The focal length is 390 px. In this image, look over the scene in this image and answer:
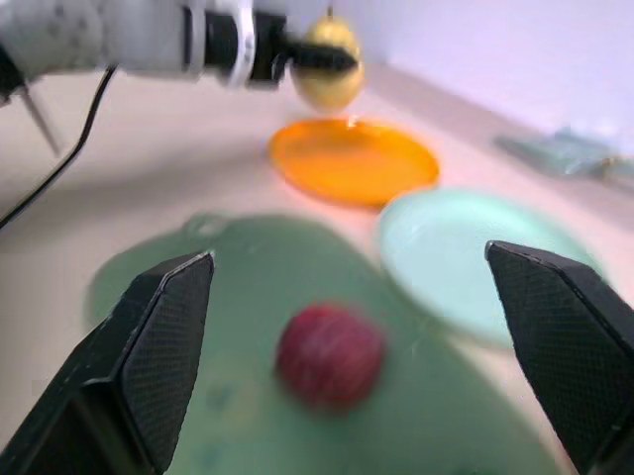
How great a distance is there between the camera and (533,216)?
1.207 ft

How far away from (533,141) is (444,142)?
0.401 ft

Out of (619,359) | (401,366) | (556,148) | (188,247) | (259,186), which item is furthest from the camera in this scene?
(556,148)

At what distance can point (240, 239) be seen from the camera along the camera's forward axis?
1.093 ft

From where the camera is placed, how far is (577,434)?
0.222 ft

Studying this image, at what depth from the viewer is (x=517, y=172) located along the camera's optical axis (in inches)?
19.53

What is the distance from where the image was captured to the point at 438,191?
1.316 ft

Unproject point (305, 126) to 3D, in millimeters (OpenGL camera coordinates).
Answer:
(-9, 142, -504)

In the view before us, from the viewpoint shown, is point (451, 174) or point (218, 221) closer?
point (218, 221)

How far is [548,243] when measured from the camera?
1.144ft

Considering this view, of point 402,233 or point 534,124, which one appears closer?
point 402,233

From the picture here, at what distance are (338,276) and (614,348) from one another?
250 mm

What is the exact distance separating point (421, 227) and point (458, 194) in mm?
64

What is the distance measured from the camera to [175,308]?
75mm

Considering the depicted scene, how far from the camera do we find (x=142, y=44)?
27.3 cm

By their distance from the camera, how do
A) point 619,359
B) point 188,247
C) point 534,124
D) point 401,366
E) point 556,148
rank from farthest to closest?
point 534,124
point 556,148
point 188,247
point 401,366
point 619,359

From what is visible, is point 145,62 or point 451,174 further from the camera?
point 451,174

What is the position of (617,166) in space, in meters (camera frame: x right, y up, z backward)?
(0.391, 0.090, -0.497)

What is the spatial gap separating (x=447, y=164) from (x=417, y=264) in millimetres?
214

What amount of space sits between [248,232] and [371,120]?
1.075ft

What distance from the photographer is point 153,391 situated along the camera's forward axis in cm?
6.5

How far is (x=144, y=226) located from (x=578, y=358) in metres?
0.33

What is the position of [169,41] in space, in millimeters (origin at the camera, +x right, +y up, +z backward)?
(-104, 143, -283)
